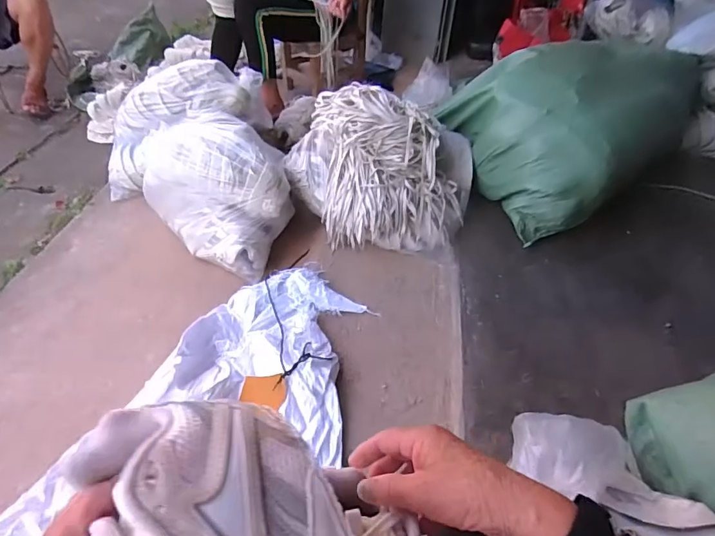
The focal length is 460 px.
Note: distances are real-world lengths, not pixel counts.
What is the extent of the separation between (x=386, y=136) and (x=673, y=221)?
106.8 cm

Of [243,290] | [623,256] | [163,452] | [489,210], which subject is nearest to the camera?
[163,452]

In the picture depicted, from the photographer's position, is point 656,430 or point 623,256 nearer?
point 656,430

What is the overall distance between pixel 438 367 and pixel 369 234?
408 millimetres

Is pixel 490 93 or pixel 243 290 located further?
pixel 490 93

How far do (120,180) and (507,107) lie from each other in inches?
49.49

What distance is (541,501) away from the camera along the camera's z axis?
0.291 m

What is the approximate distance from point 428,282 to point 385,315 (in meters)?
0.175

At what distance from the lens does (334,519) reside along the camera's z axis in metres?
0.248

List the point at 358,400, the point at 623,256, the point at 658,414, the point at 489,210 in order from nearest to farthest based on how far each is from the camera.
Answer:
the point at 658,414, the point at 358,400, the point at 623,256, the point at 489,210

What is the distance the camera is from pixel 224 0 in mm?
1653

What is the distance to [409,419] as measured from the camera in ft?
3.117

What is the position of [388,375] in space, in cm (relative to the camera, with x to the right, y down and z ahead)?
(6.9, 23.8, 101.6)

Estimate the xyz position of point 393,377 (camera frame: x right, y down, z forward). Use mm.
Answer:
(79, 243, 1010)

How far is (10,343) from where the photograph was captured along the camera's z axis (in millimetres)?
1109

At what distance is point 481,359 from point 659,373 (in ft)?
1.459

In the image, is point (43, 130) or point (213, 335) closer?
point (213, 335)

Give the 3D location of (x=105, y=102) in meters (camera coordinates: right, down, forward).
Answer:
(-1.025, -0.674, 1.860)

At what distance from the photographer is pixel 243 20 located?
1.689 m

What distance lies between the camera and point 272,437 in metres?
0.264

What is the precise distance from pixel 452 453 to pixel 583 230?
1.242m

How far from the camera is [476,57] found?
99.98 inches

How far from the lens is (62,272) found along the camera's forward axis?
129.4 cm
